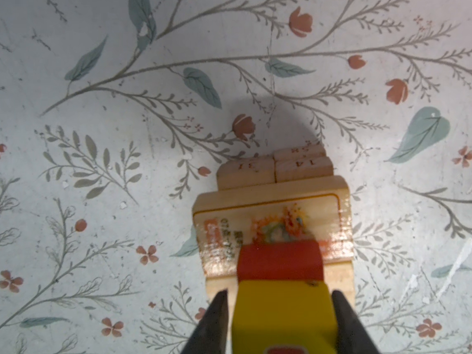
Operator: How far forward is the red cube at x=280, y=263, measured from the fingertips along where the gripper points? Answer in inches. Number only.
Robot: 0.2
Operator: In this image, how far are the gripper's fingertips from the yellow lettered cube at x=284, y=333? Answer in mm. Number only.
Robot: 22
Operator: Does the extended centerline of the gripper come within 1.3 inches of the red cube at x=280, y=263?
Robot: yes
